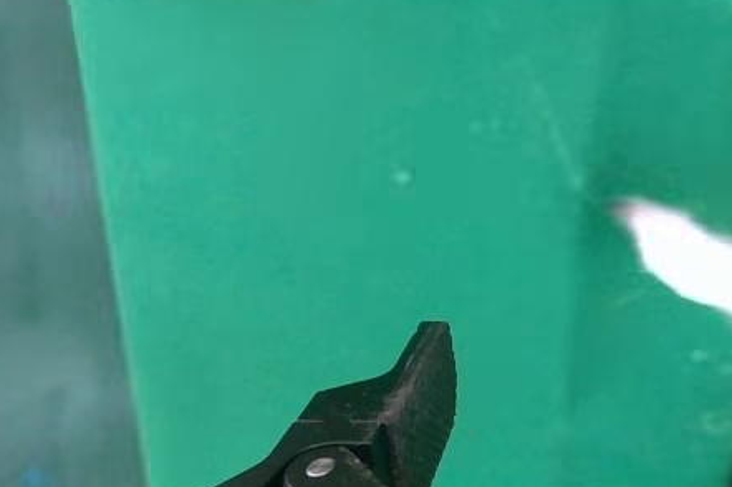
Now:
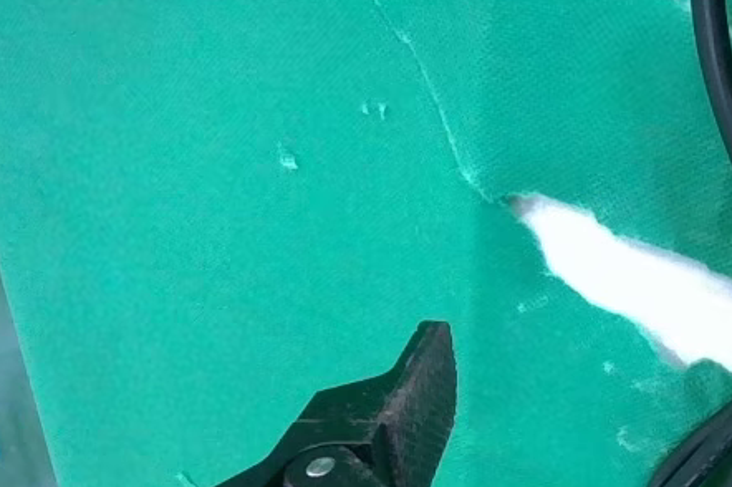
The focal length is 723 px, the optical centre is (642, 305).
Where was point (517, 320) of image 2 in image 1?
[611, 314]
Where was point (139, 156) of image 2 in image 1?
[259, 174]
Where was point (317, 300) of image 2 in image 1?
[420, 302]
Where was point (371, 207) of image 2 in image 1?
[478, 215]
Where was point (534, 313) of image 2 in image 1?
[627, 307]
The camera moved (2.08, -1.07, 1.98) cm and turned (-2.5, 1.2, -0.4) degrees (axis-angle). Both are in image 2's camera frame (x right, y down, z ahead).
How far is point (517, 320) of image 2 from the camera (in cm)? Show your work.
In image 1: (611, 314)
Lens distortion: small
With the camera's turn undone = (611, 314) rotated by (2.5, -1.2, 0.4) degrees = (596, 282)
Parallax in x = 596 - 517 = 79 px
Pixels from centre = 596 - 642 = -46 px
Depth = (focal length × move right - pixels from centre × move ahead) / parallax = (723 × 2.08 - (-46) × 1.98) / 79 = (1503.84 - (-91.08)) / 79 = 1594.92 / 79 = 20.2 cm
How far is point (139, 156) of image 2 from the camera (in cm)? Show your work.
In image 1: (259, 174)
Lens distortion: small
With the camera's turn undone = (259, 174) rotated by (2.5, -1.2, 0.4) degrees = (237, 137)
Parallax in x = 237 - 139 = 98 px
Pixels from centre = 237 - 642 = -405 px
Depth = (focal length × move right - pixels from centre × move ahead) / parallax = (723 × 2.08 - (-405) × 1.98) / 98 = (1503.84 - (-801.9)) / 98 = 2305.74 / 98 = 23.5 cm
